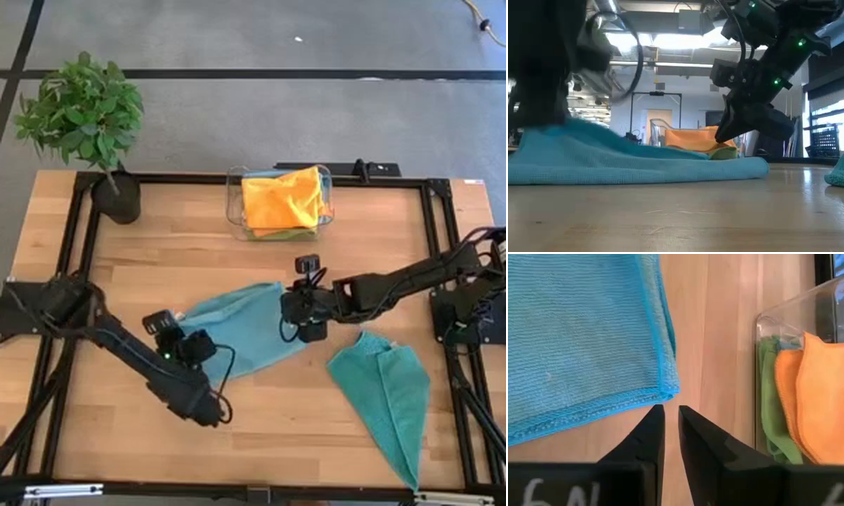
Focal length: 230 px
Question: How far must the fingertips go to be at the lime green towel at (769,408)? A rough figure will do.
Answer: 17 centimetres

